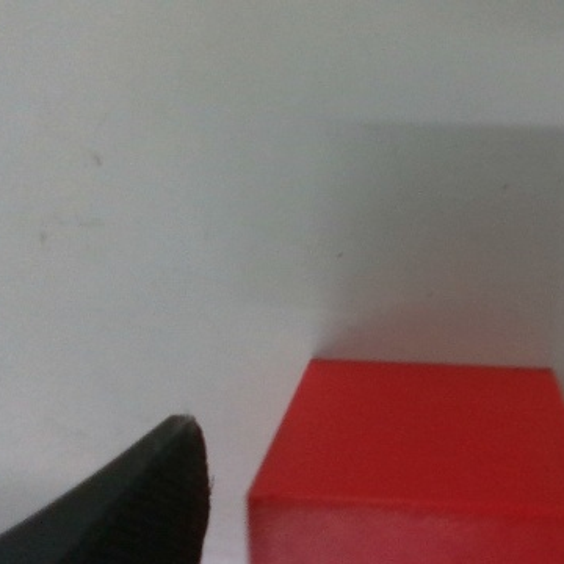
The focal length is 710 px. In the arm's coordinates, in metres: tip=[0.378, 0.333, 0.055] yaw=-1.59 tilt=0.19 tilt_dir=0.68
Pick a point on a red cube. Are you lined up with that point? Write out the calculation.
Red cube: at (426, 461)
Spot straight below the gripper: (420, 469)
Gap right in the image ≈ 0.001 m
Gap up in the image ≈ 0.001 m
Image right, in the arm's axes = (cos(yaw), sin(yaw)) = (cos(-1.59), sin(-1.59)) = (-0.019, -1.000)
Image up, in the arm's axes = (-sin(yaw), cos(yaw)) = (1.000, -0.019)
Move = gap right × image right + gap up × image up = 0.001 × (-0.019, -1.000) + 0.001 × (1.000, -0.019) = (0.001, -0.001) m
Target = tip + move = (0.378, 0.333) + (0.001, -0.001) = (0.379, 0.332) m
Length of the move = √(0.001² + (-0.001)²) = 0.001 m
Lined up (within 0.02 m)? 0.001 < 0.02, so yes
